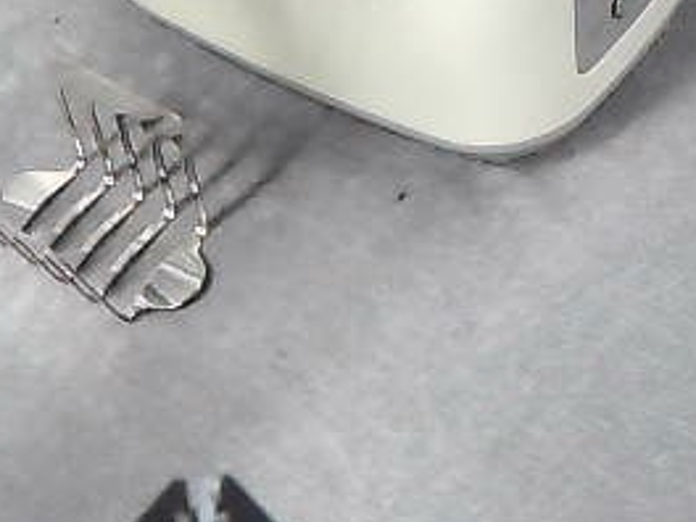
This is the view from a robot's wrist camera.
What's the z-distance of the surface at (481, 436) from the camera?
around 16.8 inches
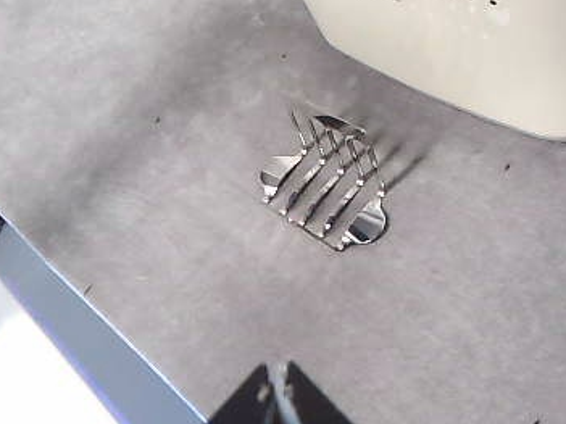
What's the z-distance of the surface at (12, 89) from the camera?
around 28.6 inches
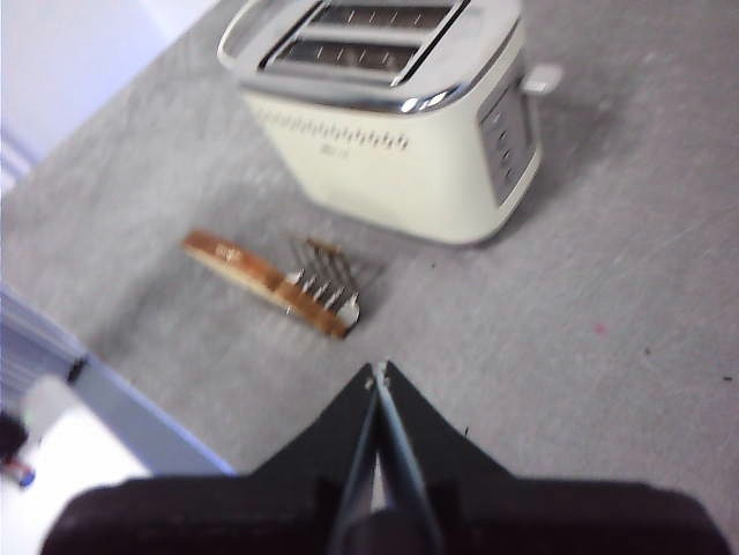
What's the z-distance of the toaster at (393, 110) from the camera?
around 14.6 inches
